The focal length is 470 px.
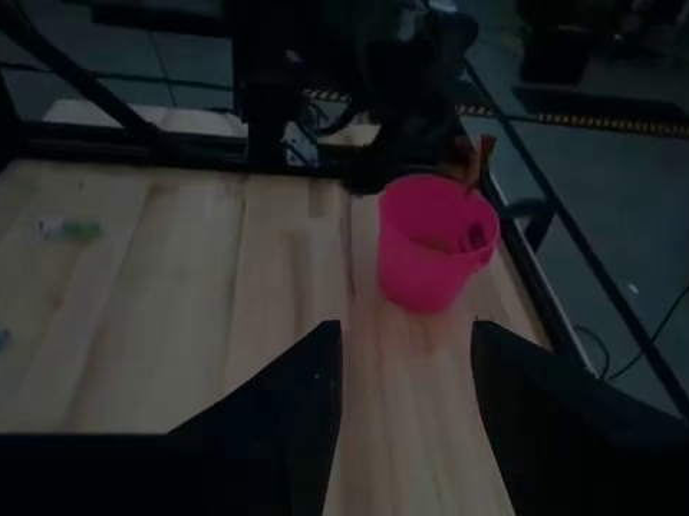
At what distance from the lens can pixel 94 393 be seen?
45.2cm

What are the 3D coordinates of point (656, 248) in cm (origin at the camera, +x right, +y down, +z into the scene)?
(152.2, -4.6, 218.4)

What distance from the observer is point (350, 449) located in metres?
0.442

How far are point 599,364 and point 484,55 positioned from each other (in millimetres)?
3010

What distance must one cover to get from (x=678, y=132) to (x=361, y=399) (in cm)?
372.4

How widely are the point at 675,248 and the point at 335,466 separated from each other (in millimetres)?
2430

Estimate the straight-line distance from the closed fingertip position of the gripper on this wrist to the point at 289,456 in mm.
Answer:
54

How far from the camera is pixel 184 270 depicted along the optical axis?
580 mm

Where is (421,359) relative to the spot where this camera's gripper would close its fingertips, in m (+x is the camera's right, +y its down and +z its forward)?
(0.072, 0.096, 0.418)

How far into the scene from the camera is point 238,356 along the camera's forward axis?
0.502m

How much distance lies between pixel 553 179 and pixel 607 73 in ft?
6.903

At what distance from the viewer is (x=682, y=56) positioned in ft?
14.288

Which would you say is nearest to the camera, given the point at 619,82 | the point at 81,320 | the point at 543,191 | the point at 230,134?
the point at 81,320

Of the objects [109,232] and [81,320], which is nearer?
[81,320]

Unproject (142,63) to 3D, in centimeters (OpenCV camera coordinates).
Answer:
(-113.4, -109.5, 266.9)

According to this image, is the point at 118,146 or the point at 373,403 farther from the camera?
the point at 118,146

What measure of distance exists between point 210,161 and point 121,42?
266.6 centimetres

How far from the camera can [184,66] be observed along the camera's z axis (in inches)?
107.79

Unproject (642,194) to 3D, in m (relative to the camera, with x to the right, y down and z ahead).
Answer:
(1.688, -0.362, 2.545)

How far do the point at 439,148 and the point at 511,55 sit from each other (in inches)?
159.71

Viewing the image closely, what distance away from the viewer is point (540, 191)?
2.414 metres

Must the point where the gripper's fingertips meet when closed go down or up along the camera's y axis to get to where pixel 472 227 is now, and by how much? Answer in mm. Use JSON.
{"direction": "up", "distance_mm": 58}

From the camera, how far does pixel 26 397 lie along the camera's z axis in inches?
17.39

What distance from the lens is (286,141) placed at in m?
0.753

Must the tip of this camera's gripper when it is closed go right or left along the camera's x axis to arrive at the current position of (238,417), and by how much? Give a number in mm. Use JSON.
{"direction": "left", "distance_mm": 30}

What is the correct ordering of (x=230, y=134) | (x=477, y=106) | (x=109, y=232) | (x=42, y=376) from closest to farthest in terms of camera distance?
(x=42, y=376) → (x=109, y=232) → (x=230, y=134) → (x=477, y=106)

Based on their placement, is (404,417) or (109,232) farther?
(109,232)
